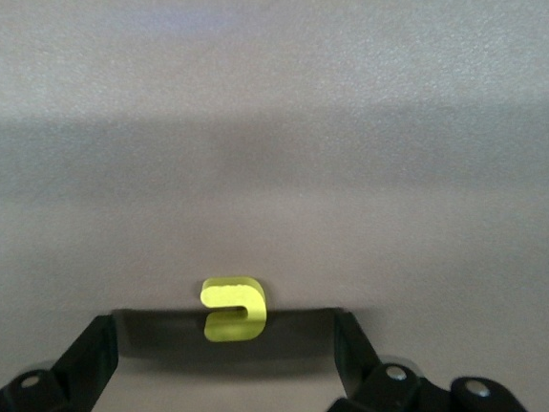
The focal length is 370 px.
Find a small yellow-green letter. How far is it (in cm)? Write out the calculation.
Position in the image: (255, 310)
Opposite edges: (232, 277), (235, 341)
Apparent span = sqrt((235 - 232)^2 + (341 - 277)^2) = 64 px
Actual span: about 2.5 cm
Depth = focal length * actual span / apparent span = 370 * 2.5 / 64 = 14.5 cm
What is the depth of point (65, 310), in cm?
14.9
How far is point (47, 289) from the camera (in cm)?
14.7
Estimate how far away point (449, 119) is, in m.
0.131
